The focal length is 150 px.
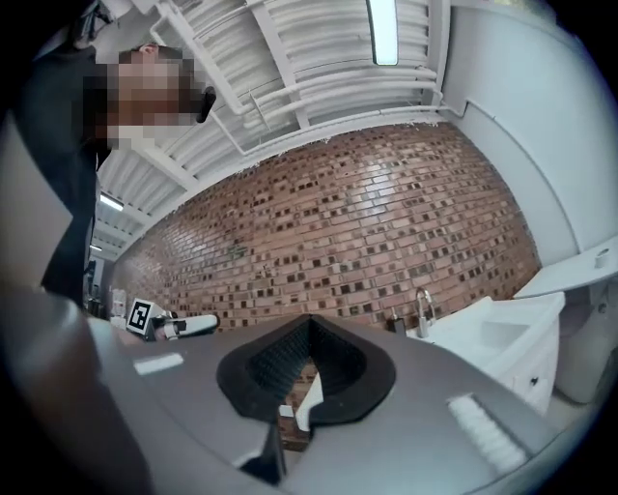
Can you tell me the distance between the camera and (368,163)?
101.8 centimetres

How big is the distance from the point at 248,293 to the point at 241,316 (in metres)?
0.169

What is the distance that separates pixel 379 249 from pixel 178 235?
2.081 meters

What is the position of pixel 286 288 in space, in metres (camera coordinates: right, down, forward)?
(-0.160, 0.278, 0.863)

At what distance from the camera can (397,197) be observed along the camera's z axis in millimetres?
872

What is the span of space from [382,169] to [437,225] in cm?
56.1

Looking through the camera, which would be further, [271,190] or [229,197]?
[229,197]

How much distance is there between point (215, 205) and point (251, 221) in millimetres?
598

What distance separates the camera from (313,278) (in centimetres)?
84.4

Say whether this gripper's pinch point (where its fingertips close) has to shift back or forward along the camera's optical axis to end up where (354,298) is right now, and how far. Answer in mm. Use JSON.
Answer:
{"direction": "forward", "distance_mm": 646}

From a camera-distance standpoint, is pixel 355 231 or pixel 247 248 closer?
pixel 355 231

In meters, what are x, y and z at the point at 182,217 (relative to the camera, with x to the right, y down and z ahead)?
(-1.636, -0.331, 1.471)

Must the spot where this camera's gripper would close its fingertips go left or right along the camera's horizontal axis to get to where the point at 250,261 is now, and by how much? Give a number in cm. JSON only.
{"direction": "left", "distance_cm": 43.5}

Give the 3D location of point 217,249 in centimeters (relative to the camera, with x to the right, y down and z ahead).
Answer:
(-80.7, 5.7, 111.4)

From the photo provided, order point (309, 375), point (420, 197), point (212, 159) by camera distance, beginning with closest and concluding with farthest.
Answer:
point (309, 375), point (420, 197), point (212, 159)

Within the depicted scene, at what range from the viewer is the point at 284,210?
3.481 ft

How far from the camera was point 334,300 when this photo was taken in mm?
775

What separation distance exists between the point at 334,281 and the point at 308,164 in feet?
3.207

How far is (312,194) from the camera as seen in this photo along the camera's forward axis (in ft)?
3.429

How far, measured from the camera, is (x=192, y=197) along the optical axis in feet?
5.086

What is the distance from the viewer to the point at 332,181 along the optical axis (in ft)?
3.419

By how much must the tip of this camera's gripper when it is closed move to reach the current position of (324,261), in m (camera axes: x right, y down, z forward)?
(0.082, 0.056, 0.754)

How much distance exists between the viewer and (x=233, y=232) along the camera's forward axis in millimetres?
1124

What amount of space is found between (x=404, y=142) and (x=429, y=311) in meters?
1.333

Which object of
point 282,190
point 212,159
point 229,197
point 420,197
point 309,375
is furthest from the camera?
point 212,159

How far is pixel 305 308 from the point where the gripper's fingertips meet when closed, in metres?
0.764

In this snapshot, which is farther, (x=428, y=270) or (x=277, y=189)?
(x=277, y=189)
